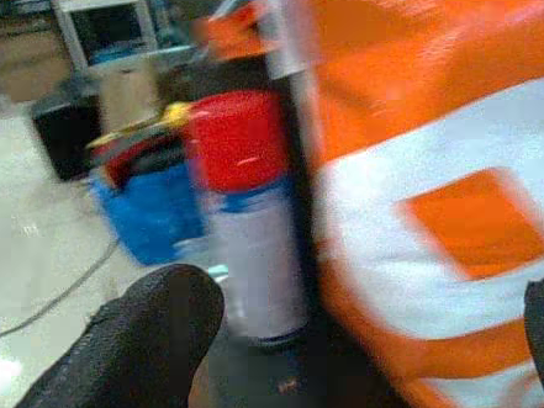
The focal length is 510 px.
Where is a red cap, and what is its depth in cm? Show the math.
Location: (234, 128)
Edge pixels: (228, 92), (243, 189)
Size in the image = sqrt((243 - 228)^2 + (189 - 92)^2) = 98 px
Real size ≈ 6.1 cm
Depth = focal length * real size / size in the image = 510 * 6.1 / 98 = 31.7 cm
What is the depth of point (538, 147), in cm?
24.6
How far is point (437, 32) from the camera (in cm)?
21.7
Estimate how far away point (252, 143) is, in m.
0.309
